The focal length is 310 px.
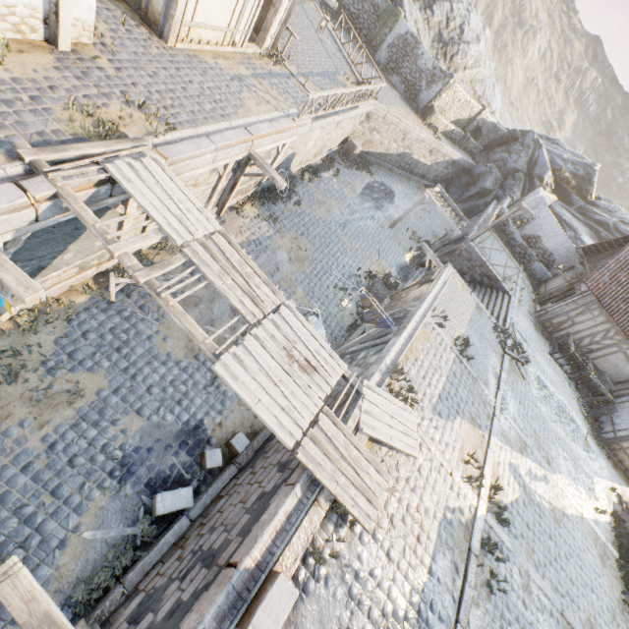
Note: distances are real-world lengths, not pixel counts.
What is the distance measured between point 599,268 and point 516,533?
1450 cm

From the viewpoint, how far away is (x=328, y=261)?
14.8 metres

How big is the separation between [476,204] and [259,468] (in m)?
29.4

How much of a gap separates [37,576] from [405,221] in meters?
23.1

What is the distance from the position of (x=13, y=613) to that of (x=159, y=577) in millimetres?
3023

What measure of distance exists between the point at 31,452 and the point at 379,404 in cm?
718

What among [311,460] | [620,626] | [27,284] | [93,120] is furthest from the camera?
[620,626]

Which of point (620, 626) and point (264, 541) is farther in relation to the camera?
point (620, 626)

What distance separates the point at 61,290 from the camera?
25.0ft

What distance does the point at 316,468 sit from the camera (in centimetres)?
564

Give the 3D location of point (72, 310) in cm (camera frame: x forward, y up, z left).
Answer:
(747, 11, 576)

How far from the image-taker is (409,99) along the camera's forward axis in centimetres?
2531

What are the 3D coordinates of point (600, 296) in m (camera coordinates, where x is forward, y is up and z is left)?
(16.09, 0.93, -14.61)

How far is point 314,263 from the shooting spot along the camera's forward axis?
14.1m

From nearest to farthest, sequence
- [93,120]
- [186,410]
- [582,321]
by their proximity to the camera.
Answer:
[93,120] < [186,410] < [582,321]

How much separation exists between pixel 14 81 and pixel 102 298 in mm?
4584

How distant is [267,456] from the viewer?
7652mm

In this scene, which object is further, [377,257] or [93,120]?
[377,257]

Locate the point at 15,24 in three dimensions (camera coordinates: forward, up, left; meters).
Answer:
(6.20, 5.73, 5.90)

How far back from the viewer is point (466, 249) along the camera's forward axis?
18094mm

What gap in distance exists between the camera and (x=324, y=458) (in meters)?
5.79

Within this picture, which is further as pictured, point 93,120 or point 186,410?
point 186,410

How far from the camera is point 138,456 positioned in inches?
280
